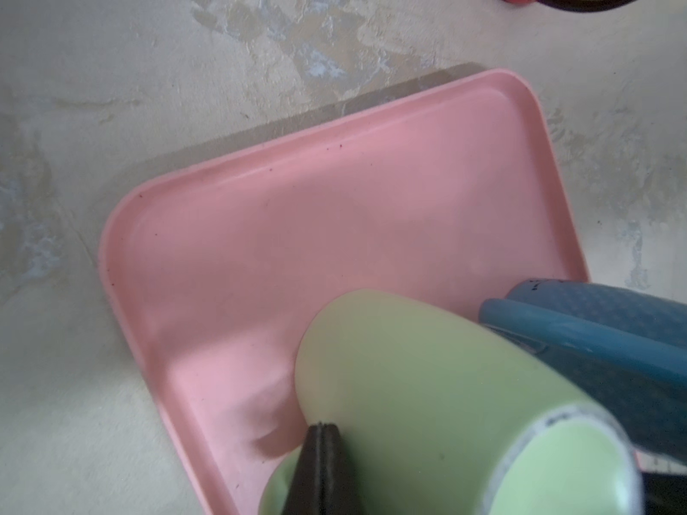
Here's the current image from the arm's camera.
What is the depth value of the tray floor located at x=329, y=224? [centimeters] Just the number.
15.9
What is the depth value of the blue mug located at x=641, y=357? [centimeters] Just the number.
12.8
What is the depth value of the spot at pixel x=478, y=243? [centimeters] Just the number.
19.7
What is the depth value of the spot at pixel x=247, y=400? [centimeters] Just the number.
14.4
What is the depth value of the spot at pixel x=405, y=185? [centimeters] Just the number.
17.6
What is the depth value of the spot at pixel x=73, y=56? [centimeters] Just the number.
11.7
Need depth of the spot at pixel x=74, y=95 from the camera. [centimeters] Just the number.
11.7
